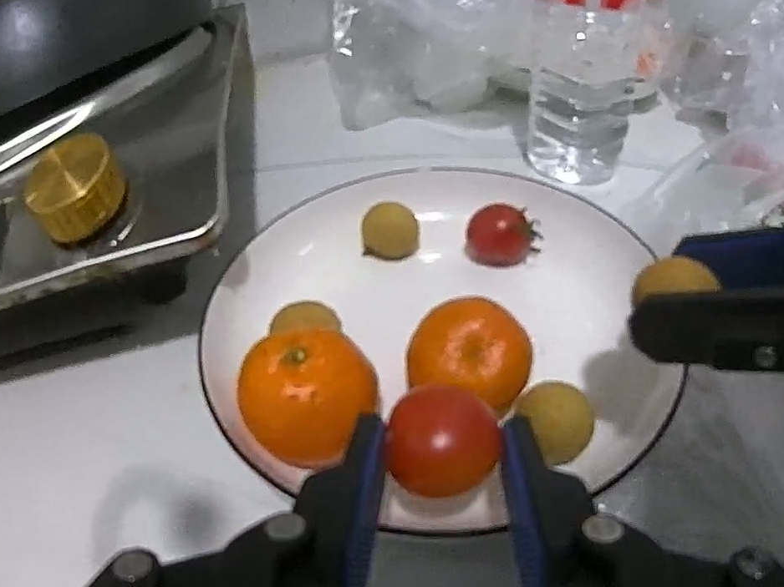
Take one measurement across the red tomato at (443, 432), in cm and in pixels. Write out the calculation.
True size ≈ 2.7 cm
Edge pixels: (443, 386), (443, 497)
Size in pixels = 497 - 386 = 111 px
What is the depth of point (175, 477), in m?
0.162
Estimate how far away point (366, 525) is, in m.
0.088
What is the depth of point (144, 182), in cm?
17.2
